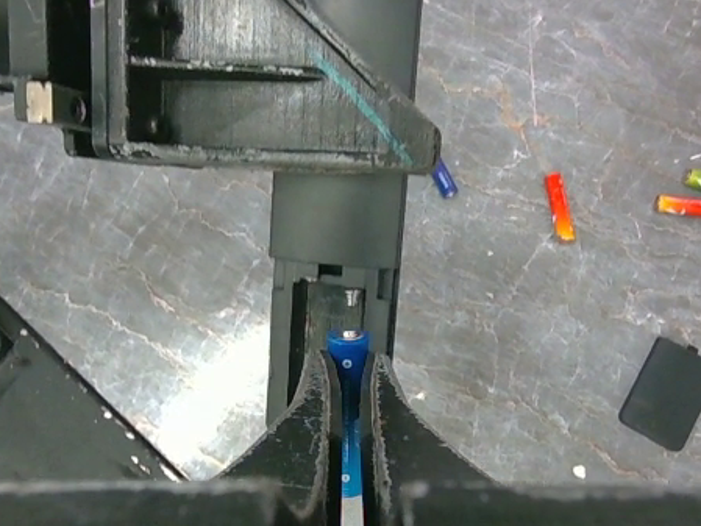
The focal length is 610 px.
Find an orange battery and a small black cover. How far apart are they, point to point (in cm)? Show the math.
Orange battery: at (553, 183), depth ≈ 37.5 cm
Small black cover: at (670, 390), depth ≈ 34.7 cm
Difference in the image plane ≈ 13.7 cm
Depth difference = 37.5 - 34.7 = 2.8 cm
Straight-line distance = √(difference in the image plane² + depth difference²) = √(13.7² + 2.8²) = 14.0 cm
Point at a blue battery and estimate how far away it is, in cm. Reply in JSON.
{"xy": [348, 347], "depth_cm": 14.1}
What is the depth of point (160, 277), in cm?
37.8
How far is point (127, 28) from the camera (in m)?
0.149
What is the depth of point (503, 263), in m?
0.373
